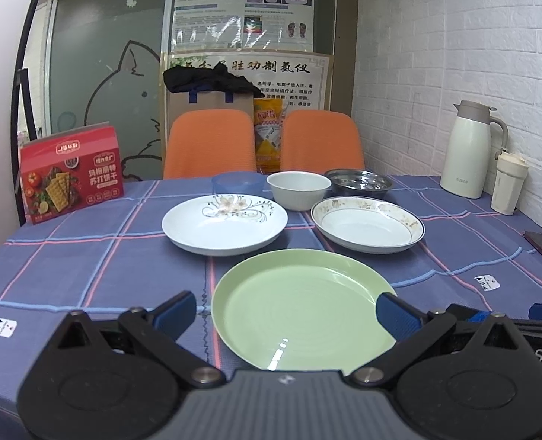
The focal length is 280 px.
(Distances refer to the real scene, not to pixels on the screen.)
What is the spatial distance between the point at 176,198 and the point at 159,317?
467 mm

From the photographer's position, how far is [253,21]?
4.068 feet

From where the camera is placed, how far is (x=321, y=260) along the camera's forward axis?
325mm

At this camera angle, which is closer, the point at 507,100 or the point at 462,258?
the point at 462,258

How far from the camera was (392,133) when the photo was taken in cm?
112.4

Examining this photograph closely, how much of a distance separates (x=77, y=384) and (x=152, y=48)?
5.552 ft

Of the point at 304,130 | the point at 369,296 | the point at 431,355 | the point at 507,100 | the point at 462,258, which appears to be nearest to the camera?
the point at 431,355

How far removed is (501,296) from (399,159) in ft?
3.11

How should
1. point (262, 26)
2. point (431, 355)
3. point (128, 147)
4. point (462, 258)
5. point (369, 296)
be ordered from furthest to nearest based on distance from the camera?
point (128, 147), point (262, 26), point (462, 258), point (369, 296), point (431, 355)

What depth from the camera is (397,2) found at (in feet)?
2.86

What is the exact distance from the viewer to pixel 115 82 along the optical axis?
4.245 feet

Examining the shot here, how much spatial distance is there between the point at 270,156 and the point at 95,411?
4.746 ft

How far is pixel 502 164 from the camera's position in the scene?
48.2cm

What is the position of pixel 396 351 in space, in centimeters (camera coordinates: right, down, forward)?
(3.5, 3.7, 6.6)

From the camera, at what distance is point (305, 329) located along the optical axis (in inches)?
9.51

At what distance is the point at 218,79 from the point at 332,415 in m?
1.39

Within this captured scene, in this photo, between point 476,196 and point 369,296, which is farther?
point 476,196

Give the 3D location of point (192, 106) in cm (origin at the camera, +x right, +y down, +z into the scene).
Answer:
(-38.7, -54.8, 122.8)

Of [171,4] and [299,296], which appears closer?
[299,296]

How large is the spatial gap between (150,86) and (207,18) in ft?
1.64

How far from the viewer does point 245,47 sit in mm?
1307

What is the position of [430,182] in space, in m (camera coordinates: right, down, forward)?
(0.452, -0.109, 0.692)

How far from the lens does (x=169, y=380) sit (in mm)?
54
